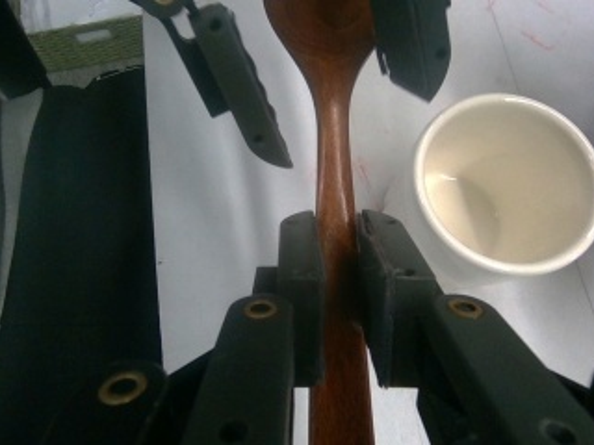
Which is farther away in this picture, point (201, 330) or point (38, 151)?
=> Point (38, 151)
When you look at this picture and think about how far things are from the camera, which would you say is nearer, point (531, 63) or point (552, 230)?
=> Point (552, 230)
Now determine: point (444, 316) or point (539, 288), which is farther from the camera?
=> Point (539, 288)
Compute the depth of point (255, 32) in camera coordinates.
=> 228 mm
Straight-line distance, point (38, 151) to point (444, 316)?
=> 317 mm
